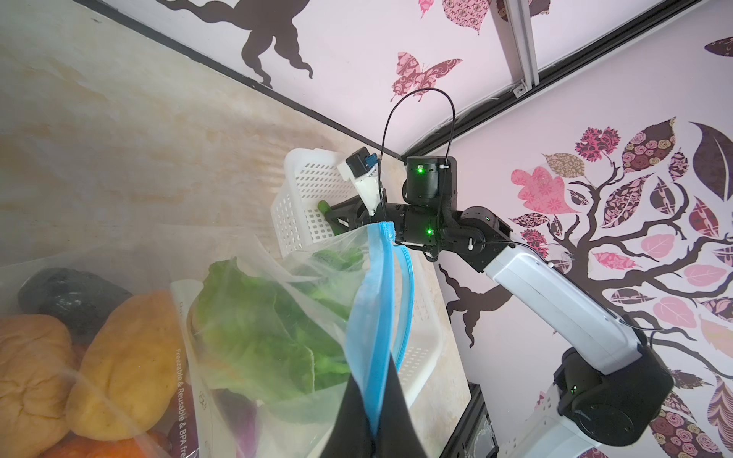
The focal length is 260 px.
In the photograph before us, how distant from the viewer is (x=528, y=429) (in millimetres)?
413

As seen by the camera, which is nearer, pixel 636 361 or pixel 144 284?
pixel 144 284

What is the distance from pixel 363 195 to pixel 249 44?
12.34 inches

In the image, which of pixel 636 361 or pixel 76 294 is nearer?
pixel 76 294

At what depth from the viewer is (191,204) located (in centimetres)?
31.3

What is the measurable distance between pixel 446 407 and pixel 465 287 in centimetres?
32.4

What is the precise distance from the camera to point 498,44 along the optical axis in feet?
1.948

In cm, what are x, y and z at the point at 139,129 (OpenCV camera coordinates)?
(-26.7, -9.6, 29.4)

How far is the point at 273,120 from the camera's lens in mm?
467

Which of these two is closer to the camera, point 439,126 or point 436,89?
point 436,89

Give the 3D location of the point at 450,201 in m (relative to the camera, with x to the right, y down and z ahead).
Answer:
(0.114, -0.022, 0.364)

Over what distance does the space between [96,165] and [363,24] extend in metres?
0.439

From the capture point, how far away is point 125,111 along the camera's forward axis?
288 millimetres

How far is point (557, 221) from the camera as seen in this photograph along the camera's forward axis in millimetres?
685

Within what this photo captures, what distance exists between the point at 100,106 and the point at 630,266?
97.9cm

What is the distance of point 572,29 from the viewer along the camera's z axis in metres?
0.590

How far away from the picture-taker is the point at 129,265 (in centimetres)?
25.0

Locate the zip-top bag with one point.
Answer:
[278,253]
